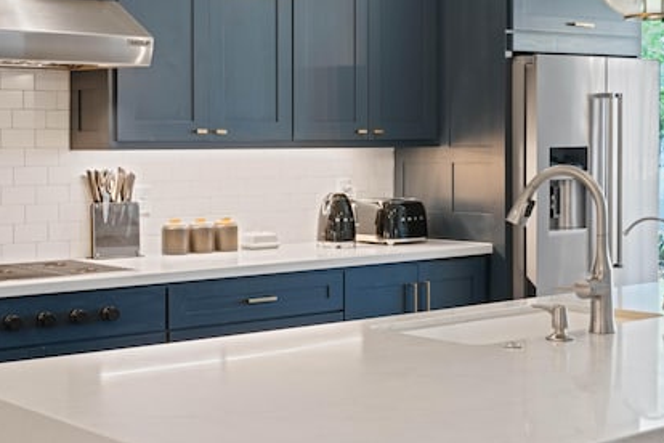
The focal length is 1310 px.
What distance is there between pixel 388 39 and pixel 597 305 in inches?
117

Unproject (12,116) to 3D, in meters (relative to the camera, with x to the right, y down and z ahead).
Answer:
(-1.25, -0.41, 5.06)

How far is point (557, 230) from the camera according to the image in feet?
19.6

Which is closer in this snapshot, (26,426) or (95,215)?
(26,426)

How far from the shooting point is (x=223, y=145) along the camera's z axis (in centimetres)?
543

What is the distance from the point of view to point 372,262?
18.1 ft

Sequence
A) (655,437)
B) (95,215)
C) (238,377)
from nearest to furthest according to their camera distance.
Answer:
1. (655,437)
2. (238,377)
3. (95,215)

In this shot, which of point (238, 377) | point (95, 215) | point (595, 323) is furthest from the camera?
point (95, 215)

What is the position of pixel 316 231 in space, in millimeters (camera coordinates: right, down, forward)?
(-72, 49, 6200)

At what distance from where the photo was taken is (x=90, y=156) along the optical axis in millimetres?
5335

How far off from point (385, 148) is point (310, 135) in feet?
2.48

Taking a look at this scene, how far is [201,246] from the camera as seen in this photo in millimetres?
5543

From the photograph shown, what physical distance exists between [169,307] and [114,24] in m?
1.06

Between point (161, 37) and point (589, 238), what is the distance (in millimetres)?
2170

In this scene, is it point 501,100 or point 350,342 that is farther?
point 501,100

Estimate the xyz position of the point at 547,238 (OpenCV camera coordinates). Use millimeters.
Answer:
(963, 74, 5893)

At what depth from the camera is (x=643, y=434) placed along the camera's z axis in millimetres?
2224

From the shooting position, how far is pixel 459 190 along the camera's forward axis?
6.15 m

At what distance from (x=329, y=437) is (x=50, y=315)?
8.15 ft

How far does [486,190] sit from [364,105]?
2.23 ft

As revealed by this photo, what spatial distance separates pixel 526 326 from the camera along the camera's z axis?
3607mm

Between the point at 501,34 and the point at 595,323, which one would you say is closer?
the point at 595,323

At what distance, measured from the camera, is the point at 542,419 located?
231 cm
